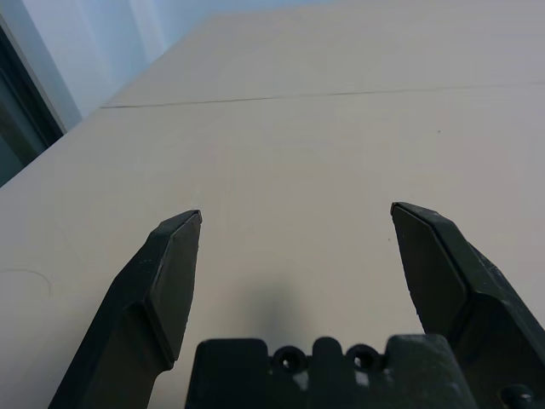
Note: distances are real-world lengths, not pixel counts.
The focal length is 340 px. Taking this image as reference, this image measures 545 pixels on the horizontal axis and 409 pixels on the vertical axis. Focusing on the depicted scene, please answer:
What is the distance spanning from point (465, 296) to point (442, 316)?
0.041 ft

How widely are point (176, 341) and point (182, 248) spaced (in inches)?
1.05

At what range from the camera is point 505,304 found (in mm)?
73

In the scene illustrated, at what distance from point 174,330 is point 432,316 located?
72 millimetres

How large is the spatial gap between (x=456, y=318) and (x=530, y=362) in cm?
1.9

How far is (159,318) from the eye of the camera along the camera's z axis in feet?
0.27

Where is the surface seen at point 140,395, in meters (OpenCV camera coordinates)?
(-0.032, 0.046, 0.081)

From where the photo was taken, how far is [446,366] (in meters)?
0.06

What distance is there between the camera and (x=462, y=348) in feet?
0.27

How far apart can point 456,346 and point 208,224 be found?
177mm

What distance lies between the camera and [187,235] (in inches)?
4.31

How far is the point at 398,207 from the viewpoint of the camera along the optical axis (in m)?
0.12

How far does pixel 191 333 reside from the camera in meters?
0.17

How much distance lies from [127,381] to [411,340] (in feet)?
0.20

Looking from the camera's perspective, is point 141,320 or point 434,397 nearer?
point 434,397

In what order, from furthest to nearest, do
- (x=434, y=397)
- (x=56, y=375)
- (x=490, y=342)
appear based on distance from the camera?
1. (x=56, y=375)
2. (x=490, y=342)
3. (x=434, y=397)

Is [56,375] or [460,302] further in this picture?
[56,375]

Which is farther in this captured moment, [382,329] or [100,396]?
[382,329]

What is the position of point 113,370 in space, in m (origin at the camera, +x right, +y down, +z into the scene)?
(-0.034, 0.035, 0.070)

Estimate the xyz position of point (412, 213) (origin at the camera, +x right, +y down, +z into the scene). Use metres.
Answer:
(0.045, 0.002, 0.109)

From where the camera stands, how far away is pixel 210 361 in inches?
2.42

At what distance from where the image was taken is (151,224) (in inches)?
9.37

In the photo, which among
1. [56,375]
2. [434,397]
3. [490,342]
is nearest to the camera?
[434,397]
